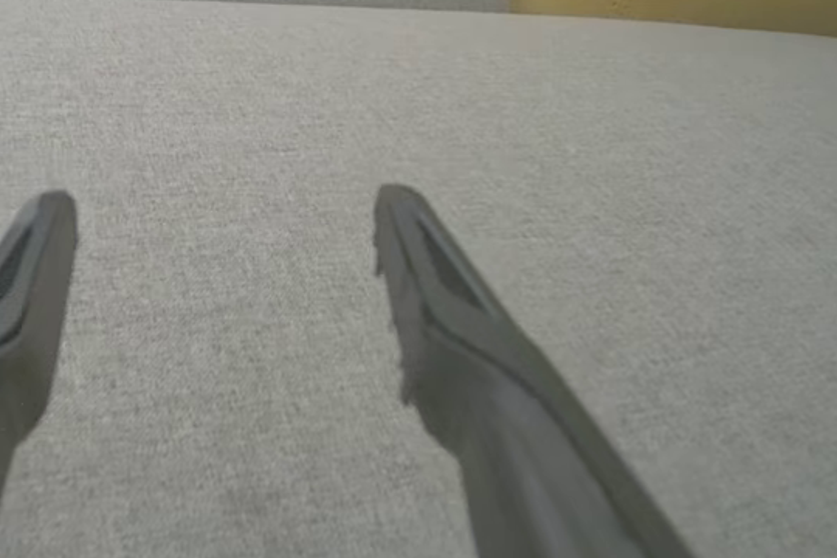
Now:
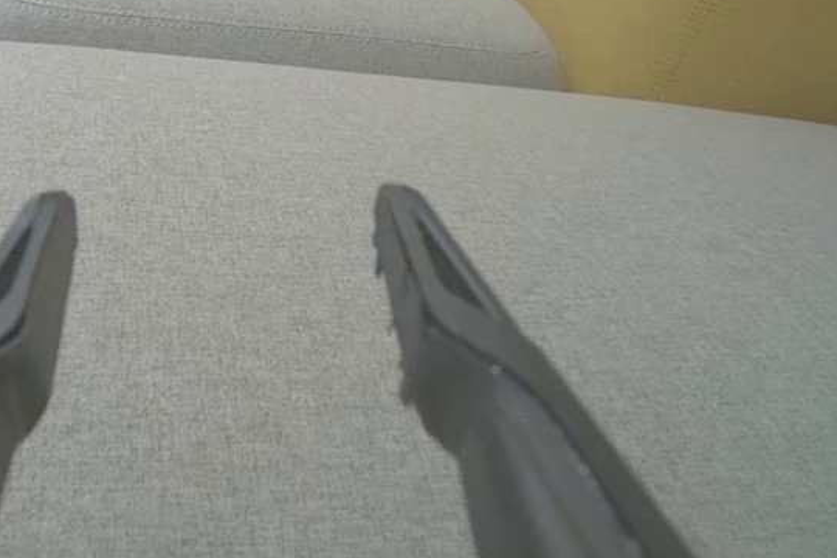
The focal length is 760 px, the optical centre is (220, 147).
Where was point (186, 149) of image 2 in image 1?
[29, 154]
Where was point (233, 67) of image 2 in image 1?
[107, 8]
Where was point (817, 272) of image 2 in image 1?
out of view
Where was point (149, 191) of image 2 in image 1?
out of view
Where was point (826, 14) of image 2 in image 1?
out of view
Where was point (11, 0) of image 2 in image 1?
out of view
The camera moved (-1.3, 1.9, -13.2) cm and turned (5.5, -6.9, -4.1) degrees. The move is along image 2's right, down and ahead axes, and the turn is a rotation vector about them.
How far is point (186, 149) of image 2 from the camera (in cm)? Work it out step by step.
Same point in image 1: (29, 154)
Lens distortion: small
With the camera's turn undone = (29, 154) rotated by (-5.5, 6.9, 4.1) degrees = (121, 216)
Disparity in y = 216 - 149 = 67 px
Pixels from centre = 216 - 147 = 69 px
Depth = (focal length × move down - pixels from centre × move ahead) / disparity = (760 × 1.9 - 69 × (-13.2)) / 67 = (1444 - (-910.8)) / 67 = 2354.8 / 67 = 35.1 cm
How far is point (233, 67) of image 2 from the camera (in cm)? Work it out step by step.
Same point in image 1: (107, 8)
Lens distortion: small
With the camera's turn undone = (107, 8) rotated by (-5.5, 6.9, 4.1) degrees = (208, 79)
Disparity in x = 208 - 233 = -25 px
Pixels from centre = 208 - 220 = -12 px
Depth = (focal length × move right - pixels from centre × move ahead) / disparity = (760 × (-1.3) - (-12) × (-13.2)) / (-25) = (-988 - 158.4) / (-25) = -1146.4 / (-25) = 45.9 cm
